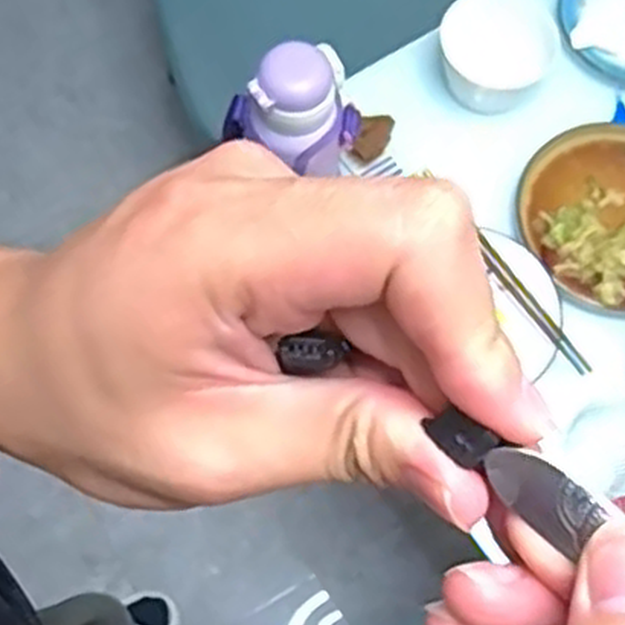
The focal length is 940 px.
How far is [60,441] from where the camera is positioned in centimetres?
20.6

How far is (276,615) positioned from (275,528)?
0.143 meters

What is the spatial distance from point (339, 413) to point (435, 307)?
0.039m

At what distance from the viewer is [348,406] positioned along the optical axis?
0.641 feet

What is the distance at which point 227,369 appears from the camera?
193mm

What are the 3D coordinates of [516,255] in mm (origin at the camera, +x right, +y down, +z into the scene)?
(192, -53, 885)

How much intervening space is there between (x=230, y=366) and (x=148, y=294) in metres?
0.024

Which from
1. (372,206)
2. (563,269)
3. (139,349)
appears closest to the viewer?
(372,206)

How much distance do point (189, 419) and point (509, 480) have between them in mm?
67

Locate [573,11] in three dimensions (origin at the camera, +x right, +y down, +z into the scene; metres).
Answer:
(0.279, -0.319, 1.023)

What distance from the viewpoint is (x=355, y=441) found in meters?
0.193

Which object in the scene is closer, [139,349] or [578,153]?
[139,349]

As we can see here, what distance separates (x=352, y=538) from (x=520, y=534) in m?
1.409

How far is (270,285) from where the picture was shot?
17.4 cm

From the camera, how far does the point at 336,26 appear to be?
167.3 centimetres

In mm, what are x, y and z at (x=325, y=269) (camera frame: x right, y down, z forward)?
(2, -8, 169)

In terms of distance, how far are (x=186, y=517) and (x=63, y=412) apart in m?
1.384

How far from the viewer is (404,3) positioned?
5.419 feet

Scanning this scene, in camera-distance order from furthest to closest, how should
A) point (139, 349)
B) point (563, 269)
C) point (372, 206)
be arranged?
point (563, 269) > point (139, 349) > point (372, 206)

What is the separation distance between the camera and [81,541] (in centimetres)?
150.5

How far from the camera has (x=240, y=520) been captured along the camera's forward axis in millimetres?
1555

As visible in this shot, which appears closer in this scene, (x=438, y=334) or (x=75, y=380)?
(x=438, y=334)
